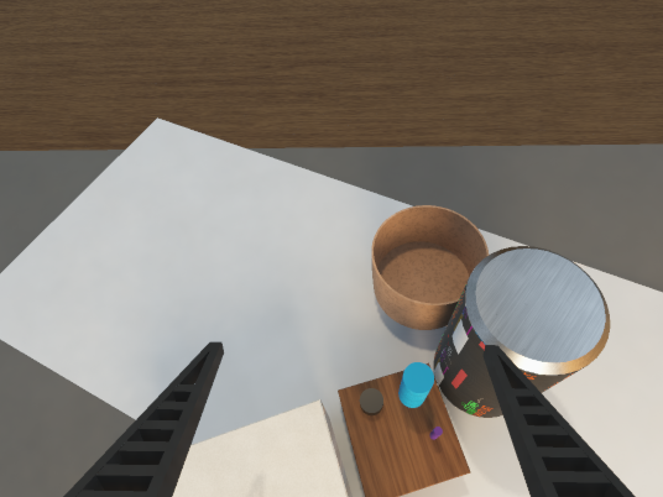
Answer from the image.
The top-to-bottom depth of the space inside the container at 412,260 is 4.6 centimetres.
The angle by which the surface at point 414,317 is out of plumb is 2 degrees.
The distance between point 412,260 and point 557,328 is 16.3 centimetres.
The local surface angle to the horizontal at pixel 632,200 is 0 degrees.
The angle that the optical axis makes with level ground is 58 degrees.
